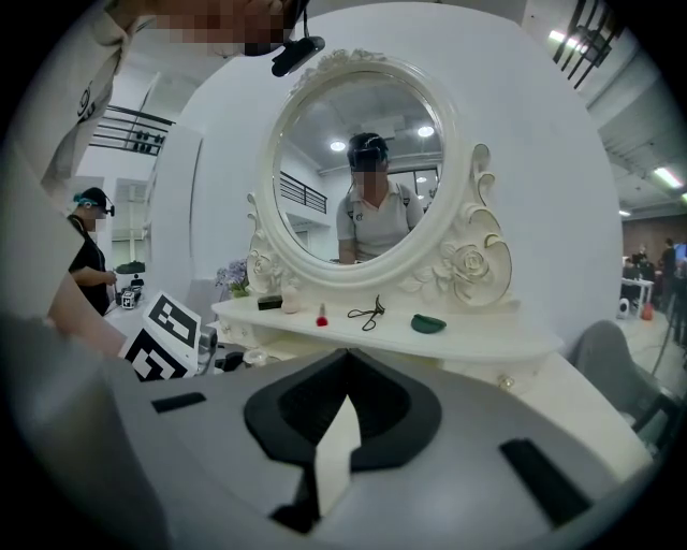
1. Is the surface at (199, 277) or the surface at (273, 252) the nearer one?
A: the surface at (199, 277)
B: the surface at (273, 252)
B
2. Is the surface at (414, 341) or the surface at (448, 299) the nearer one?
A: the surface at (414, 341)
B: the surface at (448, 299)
A
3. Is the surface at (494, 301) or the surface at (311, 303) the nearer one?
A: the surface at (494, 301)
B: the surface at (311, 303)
A
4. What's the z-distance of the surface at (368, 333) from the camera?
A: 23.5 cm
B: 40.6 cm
A
